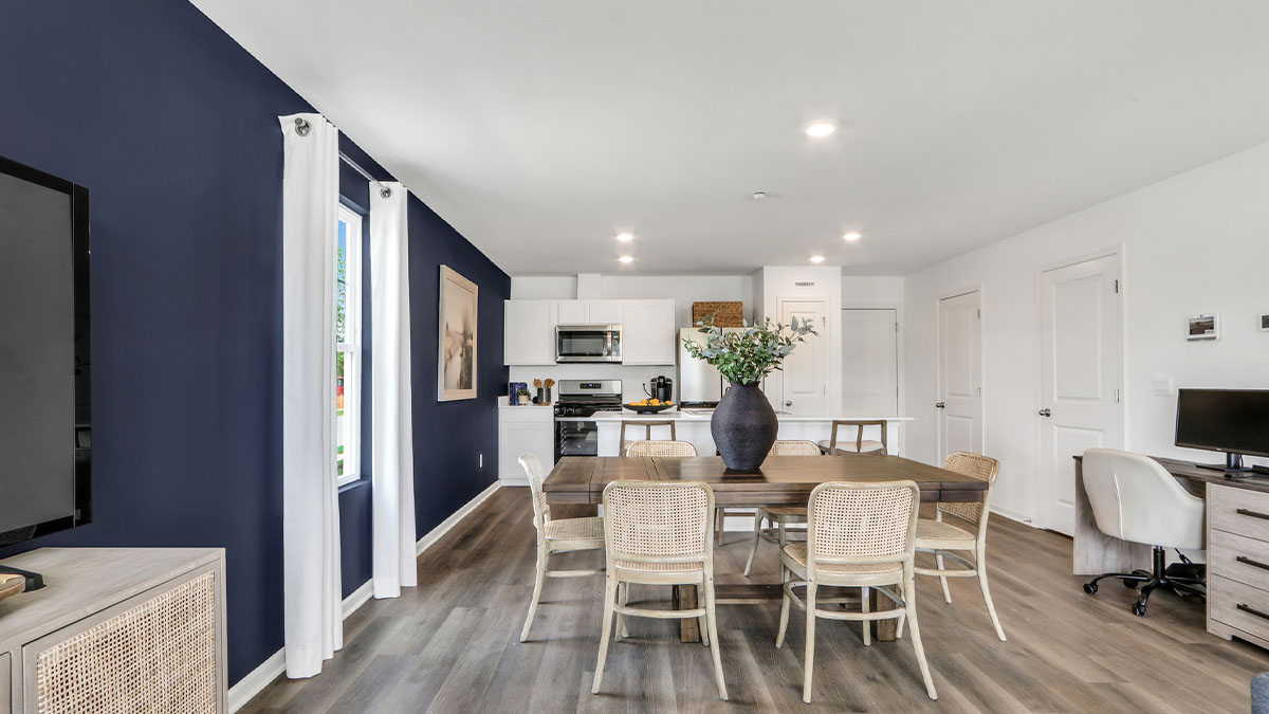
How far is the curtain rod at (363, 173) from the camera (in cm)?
315.6
